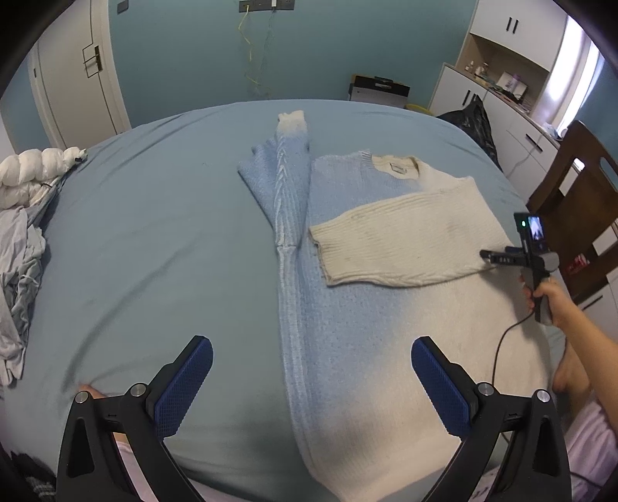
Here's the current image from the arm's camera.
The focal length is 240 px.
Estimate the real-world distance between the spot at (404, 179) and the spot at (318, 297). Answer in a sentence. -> The distance from the spot at (404, 179) to the spot at (318, 297) is 0.364 m.
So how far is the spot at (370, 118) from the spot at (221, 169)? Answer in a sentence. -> The vector from the spot at (370, 118) to the spot at (221, 169) has a length of 0.535 m.
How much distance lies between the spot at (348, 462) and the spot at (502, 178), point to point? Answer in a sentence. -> The distance separating the spot at (348, 462) and the spot at (502, 178) is roughly 0.983 m.
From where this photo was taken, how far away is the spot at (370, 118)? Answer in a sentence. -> From where the picture was taken, the spot at (370, 118) is about 0.683 m away.
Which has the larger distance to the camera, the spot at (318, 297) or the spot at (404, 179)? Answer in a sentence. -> Seen from the camera, of the spot at (318, 297) and the spot at (404, 179) the further one is the spot at (404, 179).
